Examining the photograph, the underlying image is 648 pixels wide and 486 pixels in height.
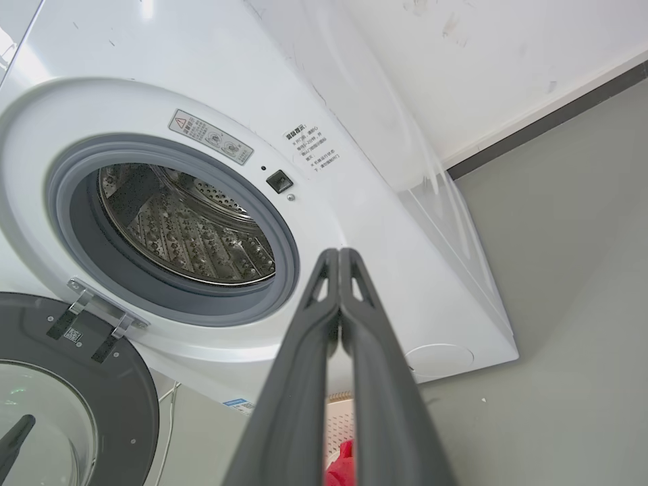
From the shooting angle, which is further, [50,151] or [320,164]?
[50,151]

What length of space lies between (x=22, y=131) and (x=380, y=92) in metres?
0.481

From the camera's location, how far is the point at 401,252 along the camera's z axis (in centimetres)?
39.1

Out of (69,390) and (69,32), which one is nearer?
(69,32)

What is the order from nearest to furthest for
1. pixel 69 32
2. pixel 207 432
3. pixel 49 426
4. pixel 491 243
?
pixel 69 32 < pixel 49 426 < pixel 491 243 < pixel 207 432

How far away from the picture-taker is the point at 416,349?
522 mm

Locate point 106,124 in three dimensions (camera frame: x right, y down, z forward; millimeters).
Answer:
(-224, -123, 345)

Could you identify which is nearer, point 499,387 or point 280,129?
point 280,129

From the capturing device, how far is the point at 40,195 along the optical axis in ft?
1.400

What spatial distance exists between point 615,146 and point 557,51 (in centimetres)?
25.1

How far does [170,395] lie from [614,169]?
1.471 meters

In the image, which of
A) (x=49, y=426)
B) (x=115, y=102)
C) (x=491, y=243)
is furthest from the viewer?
(x=491, y=243)

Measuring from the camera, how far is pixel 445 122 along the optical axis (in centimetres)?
86.4

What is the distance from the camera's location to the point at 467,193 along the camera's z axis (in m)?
0.897

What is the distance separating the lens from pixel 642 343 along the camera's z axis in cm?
44.0

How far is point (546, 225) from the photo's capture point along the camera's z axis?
2.193 ft

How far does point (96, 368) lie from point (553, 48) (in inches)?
43.54

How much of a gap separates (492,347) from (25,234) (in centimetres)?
70.9

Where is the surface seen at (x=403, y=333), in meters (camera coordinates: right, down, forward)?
(0.119, 0.136, 0.498)

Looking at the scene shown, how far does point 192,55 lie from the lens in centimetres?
27.3

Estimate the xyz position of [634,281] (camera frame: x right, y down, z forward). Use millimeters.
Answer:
(489, 61, 494)

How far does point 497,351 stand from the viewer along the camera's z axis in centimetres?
51.0

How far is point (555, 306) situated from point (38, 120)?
76.8cm
